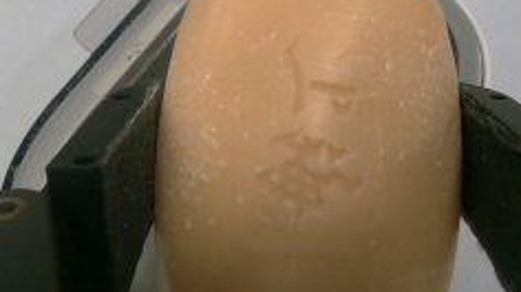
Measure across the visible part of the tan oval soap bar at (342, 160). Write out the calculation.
True span: about 5.5 cm
Endpoints: (157, 160), (460, 160)
Span in pixels = 460 - 157 = 303 px
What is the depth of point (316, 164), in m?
0.075
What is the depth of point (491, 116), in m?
0.088
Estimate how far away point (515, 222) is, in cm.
7.8
